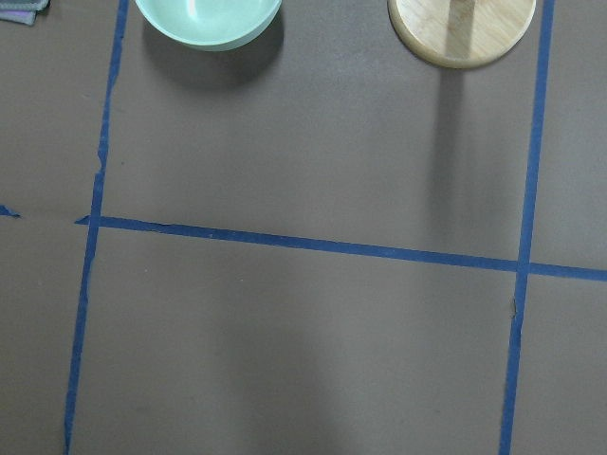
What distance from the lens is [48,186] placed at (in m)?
0.420

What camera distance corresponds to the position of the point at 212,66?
1.363ft

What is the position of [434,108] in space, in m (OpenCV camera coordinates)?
(0.120, -0.109, 0.405)

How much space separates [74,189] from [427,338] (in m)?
0.360

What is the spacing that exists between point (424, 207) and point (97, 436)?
14.73 inches

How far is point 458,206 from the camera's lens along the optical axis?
15.83 inches

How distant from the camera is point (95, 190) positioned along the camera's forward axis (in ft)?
1.370

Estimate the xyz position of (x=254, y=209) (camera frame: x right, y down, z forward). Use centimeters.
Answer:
(-4.7, -1.5, 41.0)

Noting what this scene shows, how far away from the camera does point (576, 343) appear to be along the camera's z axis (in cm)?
39.5

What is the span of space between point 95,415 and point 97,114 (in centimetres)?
28.6

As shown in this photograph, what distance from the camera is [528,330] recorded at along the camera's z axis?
1.302 ft

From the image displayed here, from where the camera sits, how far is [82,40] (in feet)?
1.384

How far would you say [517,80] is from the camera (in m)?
0.403

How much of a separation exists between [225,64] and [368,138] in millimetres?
152

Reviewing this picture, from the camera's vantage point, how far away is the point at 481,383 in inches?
15.64

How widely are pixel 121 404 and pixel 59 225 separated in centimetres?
18.0

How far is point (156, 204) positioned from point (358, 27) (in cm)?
25.2

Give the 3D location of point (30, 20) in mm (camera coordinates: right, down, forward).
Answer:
(-266, -200, 423)
